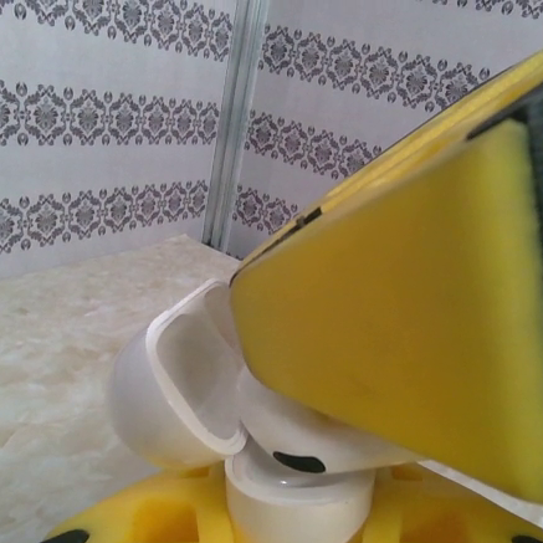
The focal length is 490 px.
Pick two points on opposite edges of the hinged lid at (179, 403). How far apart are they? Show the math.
Actual size ~ 2.2 cm
Endpoints: (164, 311), (190, 467)
Apparent size = sqrt((190 - 164)**2 + (467 - 311)**2) = 158 px
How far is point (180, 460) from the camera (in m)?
0.06
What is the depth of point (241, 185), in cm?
89.8
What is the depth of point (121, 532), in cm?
6.2
